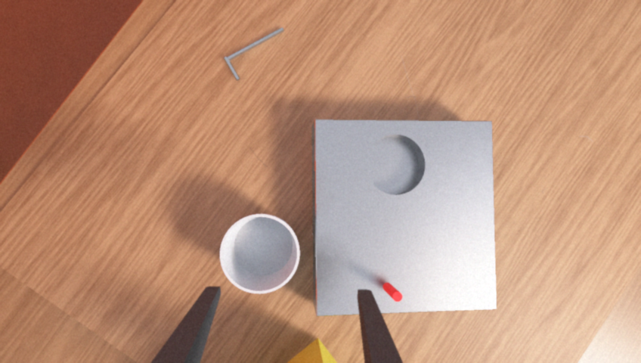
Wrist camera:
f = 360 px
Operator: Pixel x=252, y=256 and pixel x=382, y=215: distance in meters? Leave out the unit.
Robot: 0.091
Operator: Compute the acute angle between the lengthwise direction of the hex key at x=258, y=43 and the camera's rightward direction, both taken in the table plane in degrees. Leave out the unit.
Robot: 31
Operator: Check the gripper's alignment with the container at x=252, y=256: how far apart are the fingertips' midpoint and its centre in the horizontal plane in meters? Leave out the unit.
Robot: 0.019
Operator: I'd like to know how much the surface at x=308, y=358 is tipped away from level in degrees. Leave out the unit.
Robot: 90
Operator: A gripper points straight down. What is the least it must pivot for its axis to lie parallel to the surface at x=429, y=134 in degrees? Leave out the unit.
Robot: 90
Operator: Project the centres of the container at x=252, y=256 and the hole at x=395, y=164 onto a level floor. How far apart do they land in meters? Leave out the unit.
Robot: 0.102
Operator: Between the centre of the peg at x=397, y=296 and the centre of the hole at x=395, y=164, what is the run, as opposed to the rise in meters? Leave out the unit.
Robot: 0.079
